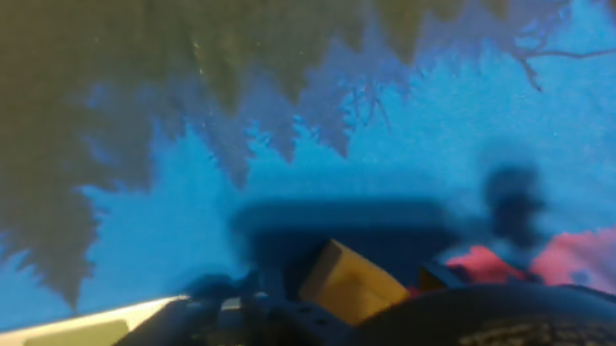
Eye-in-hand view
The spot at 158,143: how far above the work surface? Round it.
around 0 inches
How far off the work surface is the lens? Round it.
around 10 inches
